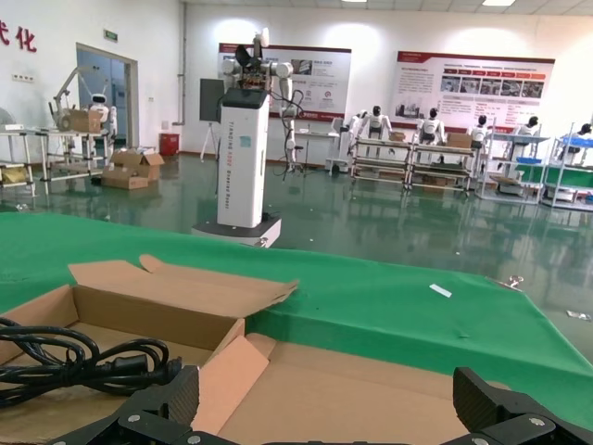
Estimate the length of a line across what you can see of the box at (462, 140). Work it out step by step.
Physical span ≈ 34.6 cm
Endpoints: (448, 139), (471, 141)
Span in the image = √((471 − 448)² + (141 − 139)²) = 23 px
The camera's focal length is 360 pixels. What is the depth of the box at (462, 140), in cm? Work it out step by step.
Distance = focal length × physical span ÷ span in the image = 360 × 34.6 ÷ 23 = 541.6 cm
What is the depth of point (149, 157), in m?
4.96
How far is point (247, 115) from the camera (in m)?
2.42
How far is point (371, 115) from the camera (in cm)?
614.0
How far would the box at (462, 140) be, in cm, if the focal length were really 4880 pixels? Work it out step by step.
Distance = focal length × physical span ÷ span in the image = 4880 × 34.6 ÷ 23 = 7341.2 cm
